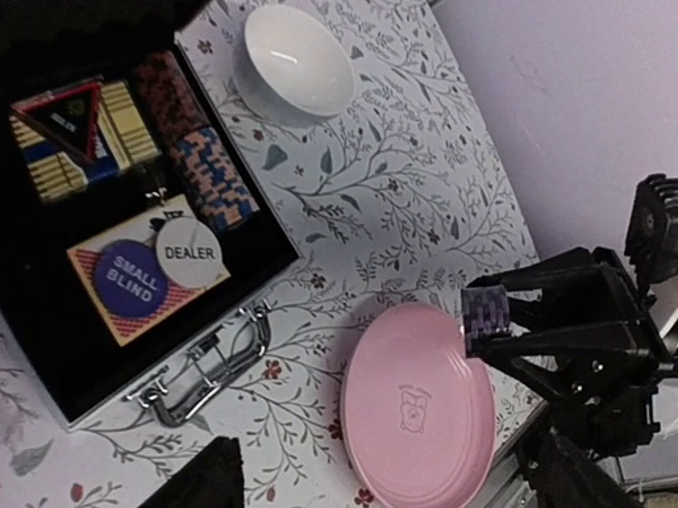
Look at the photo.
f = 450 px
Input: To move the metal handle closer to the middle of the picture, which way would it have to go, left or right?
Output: Right
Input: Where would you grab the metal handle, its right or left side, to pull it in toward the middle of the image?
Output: Right
